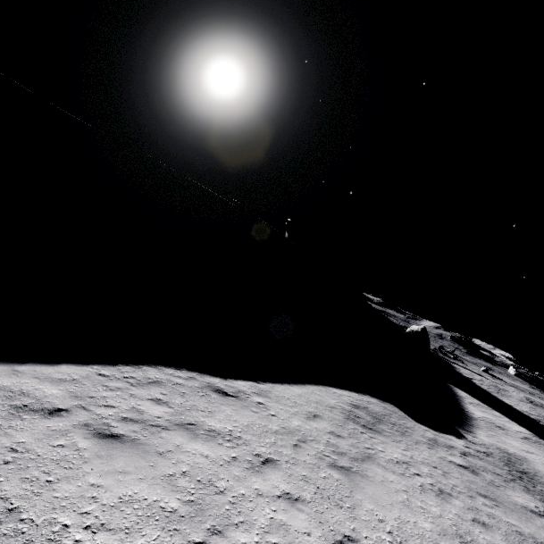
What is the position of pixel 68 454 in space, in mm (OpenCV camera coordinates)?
(-3707, 3369, 5127)

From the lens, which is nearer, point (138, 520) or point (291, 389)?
point (138, 520)

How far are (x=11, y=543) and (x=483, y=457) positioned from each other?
17718mm

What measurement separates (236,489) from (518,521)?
30.5ft

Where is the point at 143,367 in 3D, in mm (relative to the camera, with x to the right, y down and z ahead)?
(-4267, 3266, 9394)

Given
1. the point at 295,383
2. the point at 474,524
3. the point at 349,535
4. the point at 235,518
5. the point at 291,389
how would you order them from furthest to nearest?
the point at 295,383
the point at 291,389
the point at 474,524
the point at 349,535
the point at 235,518

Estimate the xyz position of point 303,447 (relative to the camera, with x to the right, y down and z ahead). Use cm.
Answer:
(87, 499, 796)

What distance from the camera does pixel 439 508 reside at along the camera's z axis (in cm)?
747

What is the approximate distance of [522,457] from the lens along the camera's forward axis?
16444 millimetres

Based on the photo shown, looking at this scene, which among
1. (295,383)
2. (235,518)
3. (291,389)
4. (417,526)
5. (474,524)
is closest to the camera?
(235,518)

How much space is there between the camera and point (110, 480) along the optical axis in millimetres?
4889

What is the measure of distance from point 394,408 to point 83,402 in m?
15.1

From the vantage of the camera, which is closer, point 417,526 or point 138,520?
point 138,520

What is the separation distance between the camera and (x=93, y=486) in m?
4.67

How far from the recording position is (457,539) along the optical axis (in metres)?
6.47

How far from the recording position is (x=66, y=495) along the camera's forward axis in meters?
4.38

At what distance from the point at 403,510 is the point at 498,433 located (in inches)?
753

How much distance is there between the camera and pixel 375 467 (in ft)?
27.5

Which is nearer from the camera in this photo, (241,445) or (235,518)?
(235,518)

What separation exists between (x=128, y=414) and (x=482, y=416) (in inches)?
1073

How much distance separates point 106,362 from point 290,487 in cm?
652

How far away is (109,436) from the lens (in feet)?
19.3

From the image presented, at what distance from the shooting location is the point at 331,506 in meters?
6.10
